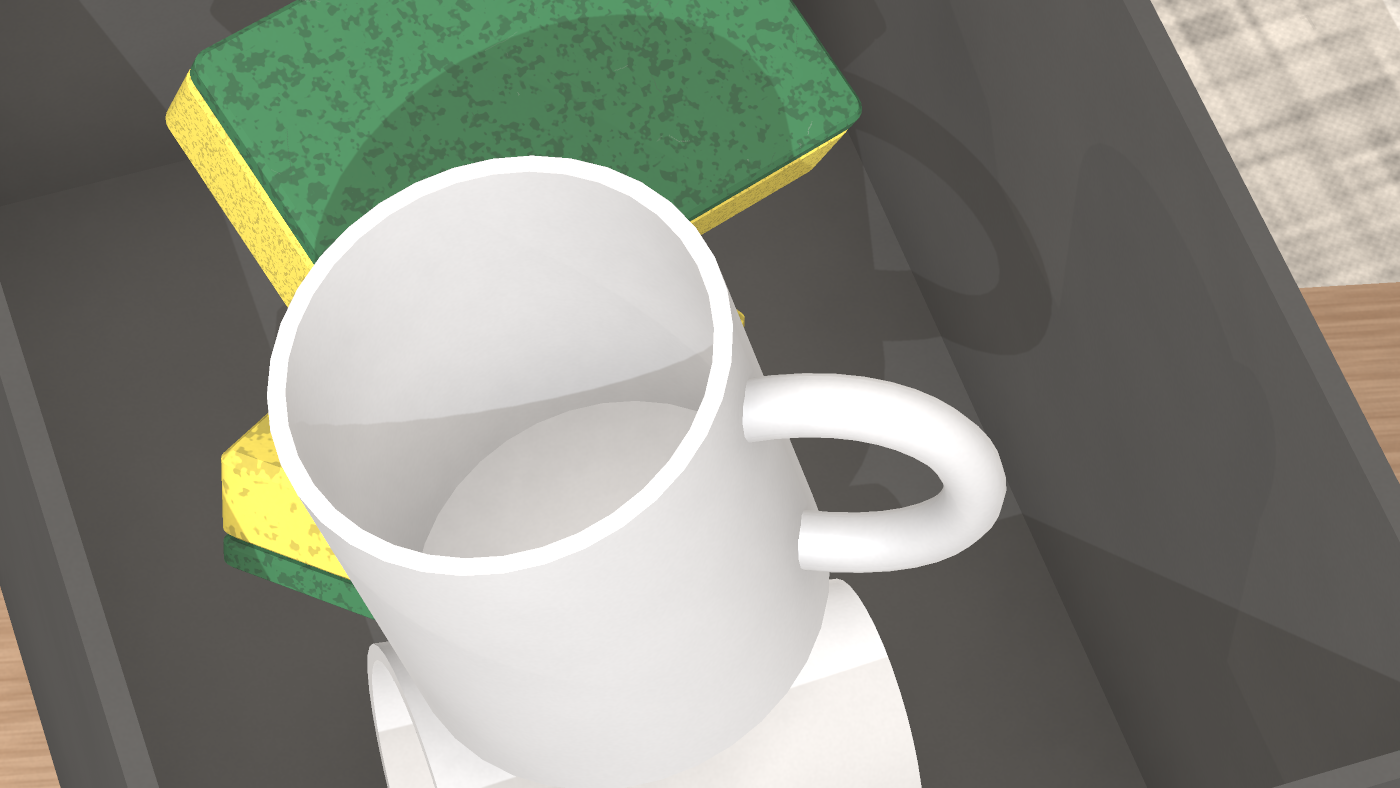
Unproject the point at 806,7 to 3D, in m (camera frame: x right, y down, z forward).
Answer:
(0.023, -0.082, 0.950)

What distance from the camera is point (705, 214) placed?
814 mm

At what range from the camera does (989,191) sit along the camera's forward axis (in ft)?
2.800

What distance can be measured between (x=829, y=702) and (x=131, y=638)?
0.504 ft

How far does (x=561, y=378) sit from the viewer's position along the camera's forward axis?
30.27 inches

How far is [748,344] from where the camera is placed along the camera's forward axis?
0.706m

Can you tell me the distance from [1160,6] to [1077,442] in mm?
162

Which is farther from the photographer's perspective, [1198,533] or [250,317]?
[250,317]

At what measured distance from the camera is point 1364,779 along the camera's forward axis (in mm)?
664

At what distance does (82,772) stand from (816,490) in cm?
18.6

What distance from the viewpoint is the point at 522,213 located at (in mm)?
723

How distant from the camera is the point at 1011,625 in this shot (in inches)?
34.43

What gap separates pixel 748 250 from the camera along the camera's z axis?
92.5 cm

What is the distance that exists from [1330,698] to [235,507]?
0.198m

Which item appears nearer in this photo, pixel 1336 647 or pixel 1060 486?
pixel 1336 647

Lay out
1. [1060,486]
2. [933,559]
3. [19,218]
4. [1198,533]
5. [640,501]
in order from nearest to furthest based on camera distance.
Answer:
[640,501], [933,559], [1198,533], [1060,486], [19,218]

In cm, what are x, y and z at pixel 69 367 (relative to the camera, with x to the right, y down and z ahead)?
(-12.7, -0.5, 90.4)
